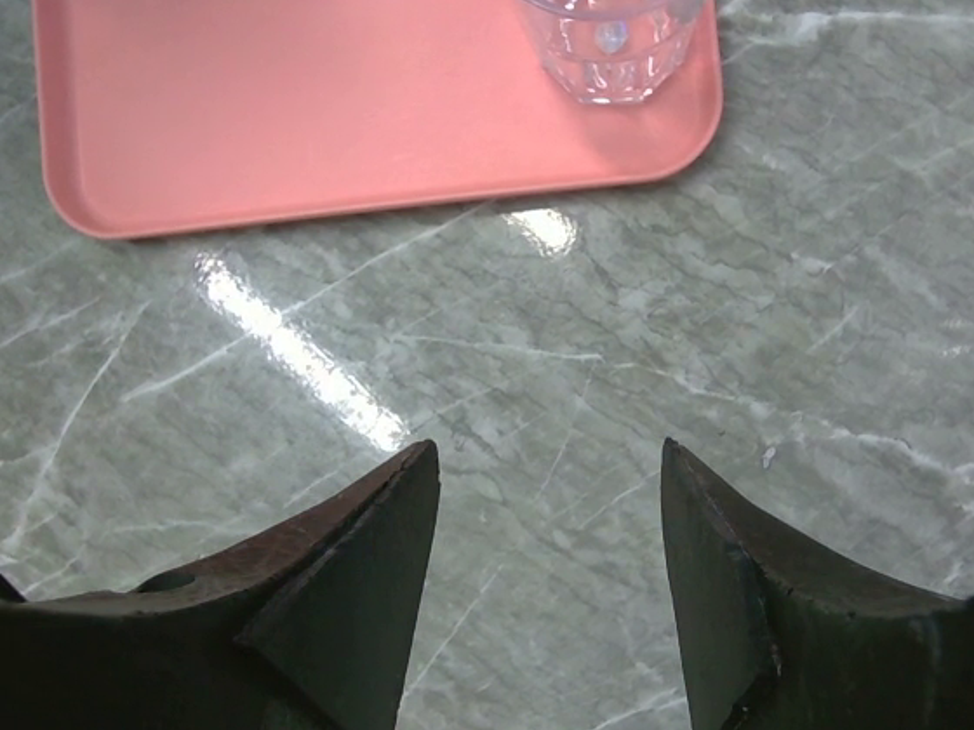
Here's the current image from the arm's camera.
Input: Which side would I find the salmon-pink tray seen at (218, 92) on relative to my fingers, left or right?
(a) left (b) right
Output: (a)
Input: From the fingertips, how far forward (along the gripper axis) is the salmon-pink tray?
(a) 83.8 in (b) 18.4 in (c) 39.3 in (d) 8.6 in
Output: (d)
